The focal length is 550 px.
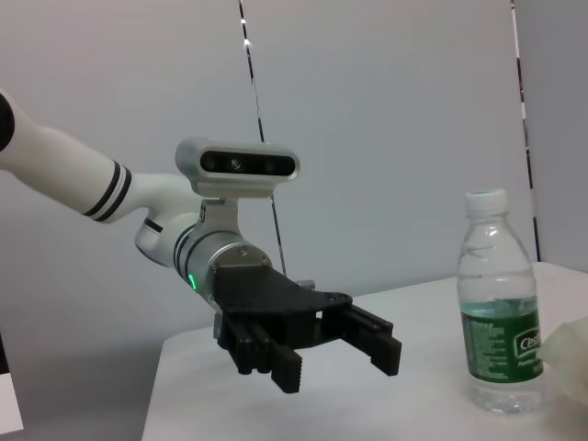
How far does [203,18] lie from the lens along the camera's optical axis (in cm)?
79.1

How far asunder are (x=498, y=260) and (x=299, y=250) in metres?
0.439

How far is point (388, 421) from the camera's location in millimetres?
467

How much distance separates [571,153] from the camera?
30.95 inches

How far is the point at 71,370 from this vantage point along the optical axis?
0.786 m

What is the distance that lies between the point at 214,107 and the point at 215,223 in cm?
39.8

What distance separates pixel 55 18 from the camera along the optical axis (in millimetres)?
756

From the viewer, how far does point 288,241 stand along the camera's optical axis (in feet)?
2.758

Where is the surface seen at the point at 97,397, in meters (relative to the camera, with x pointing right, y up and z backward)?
(-0.287, -0.249, -0.796)

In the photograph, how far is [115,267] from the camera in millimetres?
786

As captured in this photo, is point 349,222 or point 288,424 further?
point 349,222

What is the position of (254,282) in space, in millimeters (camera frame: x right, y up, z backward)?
(-32, -43, -389)

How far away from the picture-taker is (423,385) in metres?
0.523

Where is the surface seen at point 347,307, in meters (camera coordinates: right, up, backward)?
(0.031, -0.056, -0.363)

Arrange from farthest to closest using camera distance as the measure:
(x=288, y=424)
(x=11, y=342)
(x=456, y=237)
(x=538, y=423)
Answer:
(x=456, y=237) → (x=11, y=342) → (x=288, y=424) → (x=538, y=423)

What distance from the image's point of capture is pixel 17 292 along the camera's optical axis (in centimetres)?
76.5

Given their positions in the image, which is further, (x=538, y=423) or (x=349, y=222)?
(x=349, y=222)

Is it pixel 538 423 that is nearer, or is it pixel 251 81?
pixel 538 423

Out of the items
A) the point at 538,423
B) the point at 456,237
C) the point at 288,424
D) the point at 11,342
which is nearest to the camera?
the point at 538,423

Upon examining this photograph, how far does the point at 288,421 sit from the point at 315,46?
542 millimetres

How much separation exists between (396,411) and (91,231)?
0.496 meters

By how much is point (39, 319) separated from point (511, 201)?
2.368ft

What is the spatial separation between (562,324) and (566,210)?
0.404 m
